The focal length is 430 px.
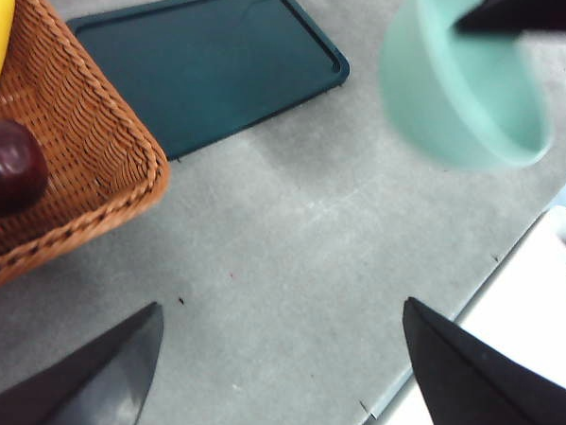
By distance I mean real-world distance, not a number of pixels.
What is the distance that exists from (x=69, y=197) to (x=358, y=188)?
0.842ft

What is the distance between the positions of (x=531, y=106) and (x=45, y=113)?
0.363 meters

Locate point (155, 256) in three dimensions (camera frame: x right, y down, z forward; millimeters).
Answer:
(-97, 34, 327)

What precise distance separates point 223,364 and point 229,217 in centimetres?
11.8

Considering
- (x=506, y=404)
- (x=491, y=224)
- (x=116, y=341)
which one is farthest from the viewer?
(x=491, y=224)

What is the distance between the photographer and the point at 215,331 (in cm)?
31.8

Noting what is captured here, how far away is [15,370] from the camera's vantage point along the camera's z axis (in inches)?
10.49

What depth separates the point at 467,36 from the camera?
0.276 meters

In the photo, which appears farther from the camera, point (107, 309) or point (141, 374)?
point (107, 309)

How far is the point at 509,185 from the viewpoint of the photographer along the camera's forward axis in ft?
1.667

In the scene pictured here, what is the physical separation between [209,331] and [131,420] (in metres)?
0.216

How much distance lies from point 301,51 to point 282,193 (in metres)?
0.188

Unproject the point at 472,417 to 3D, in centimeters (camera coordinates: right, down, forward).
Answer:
(3.8, 4.1, 8.6)

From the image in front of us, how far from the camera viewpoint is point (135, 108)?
0.375m

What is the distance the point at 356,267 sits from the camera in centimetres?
38.4

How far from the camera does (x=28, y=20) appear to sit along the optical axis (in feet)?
1.063

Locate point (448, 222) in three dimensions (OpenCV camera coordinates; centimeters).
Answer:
(17.2, 1.1, 44.7)

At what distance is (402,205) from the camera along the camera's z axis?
1.428 feet

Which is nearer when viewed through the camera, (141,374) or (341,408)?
(141,374)

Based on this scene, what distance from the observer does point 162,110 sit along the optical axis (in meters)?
0.384

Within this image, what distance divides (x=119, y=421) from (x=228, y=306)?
0.764ft

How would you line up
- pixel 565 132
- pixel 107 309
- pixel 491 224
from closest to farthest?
pixel 107 309, pixel 491 224, pixel 565 132
